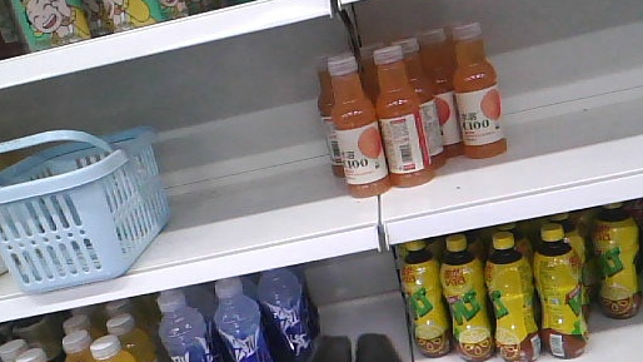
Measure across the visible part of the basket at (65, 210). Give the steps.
True span ~ 20.2 cm
Edge pixels: (49, 131), (80, 283)
Apparent span = sqrt((80 - 49)**2 + (283 - 131)**2) = 155 px
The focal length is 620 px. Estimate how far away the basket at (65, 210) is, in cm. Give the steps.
Depth = focal length * true span / apparent span = 620 * 20.2 / 155 = 80.8 cm
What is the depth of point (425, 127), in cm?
91.6
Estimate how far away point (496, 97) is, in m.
0.922
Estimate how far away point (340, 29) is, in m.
1.052
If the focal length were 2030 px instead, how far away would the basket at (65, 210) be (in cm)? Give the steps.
Depth = focal length * true span / apparent span = 2030 * 20.2 / 155 = 264.6 cm
